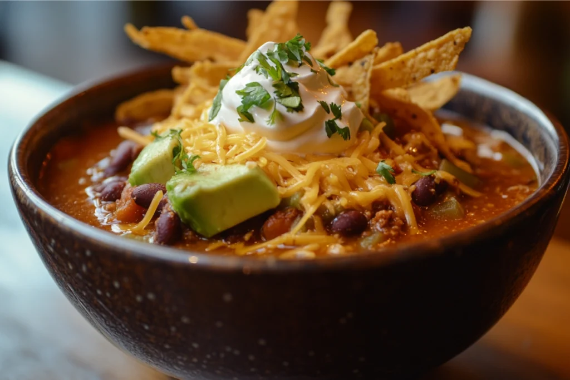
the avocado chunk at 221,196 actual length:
3 cm
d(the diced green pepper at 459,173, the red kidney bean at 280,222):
7 cm
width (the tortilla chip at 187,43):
1 cm
